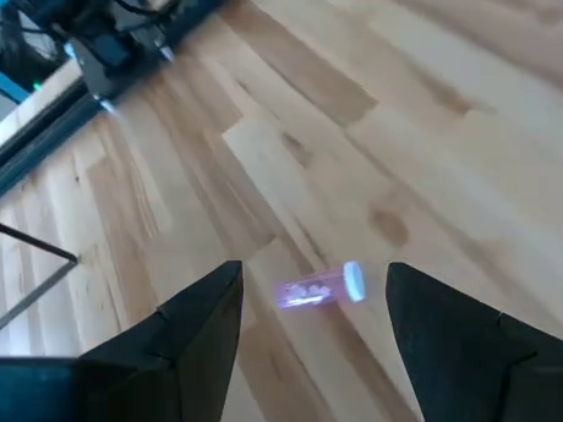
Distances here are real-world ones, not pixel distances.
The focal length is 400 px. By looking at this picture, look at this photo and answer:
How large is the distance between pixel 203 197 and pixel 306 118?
126 mm

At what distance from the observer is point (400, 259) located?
28.0 cm

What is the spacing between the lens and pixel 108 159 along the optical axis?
49.1 cm

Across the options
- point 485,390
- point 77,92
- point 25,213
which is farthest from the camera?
point 77,92

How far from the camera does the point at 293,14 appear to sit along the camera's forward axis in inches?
18.05

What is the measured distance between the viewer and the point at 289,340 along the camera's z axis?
0.950 ft

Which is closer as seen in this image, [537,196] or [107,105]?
[537,196]

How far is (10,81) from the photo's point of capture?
146.2 centimetres

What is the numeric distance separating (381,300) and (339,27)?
0.29 metres

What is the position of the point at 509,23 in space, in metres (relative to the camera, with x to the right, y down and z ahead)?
(0.191, -0.156, 0.326)

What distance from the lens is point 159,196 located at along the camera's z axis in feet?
1.38

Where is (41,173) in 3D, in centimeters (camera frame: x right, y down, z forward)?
(-33.1, -5.2, 54.7)

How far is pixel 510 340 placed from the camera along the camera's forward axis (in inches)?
2.53

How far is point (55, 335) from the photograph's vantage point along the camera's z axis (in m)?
0.40

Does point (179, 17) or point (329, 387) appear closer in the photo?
point (329, 387)

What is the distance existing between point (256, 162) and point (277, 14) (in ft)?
0.69

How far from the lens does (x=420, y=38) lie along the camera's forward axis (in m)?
0.36

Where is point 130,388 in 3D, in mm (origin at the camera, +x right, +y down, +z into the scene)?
(-16, 19, 41)

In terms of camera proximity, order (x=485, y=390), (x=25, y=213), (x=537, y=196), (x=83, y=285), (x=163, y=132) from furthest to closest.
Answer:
(x=25, y=213), (x=163, y=132), (x=83, y=285), (x=537, y=196), (x=485, y=390)

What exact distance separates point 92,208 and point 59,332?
14.0 cm

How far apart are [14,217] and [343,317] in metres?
0.48

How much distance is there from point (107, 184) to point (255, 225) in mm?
224

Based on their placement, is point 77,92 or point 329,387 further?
point 77,92
